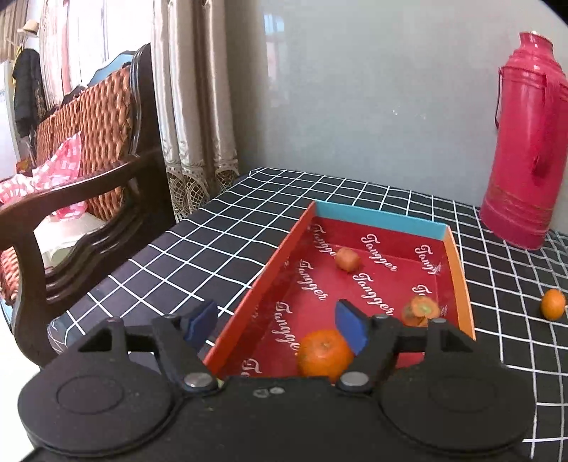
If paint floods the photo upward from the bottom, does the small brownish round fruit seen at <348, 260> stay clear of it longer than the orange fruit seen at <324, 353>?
yes
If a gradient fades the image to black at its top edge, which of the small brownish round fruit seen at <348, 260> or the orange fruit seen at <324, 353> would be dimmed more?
the small brownish round fruit
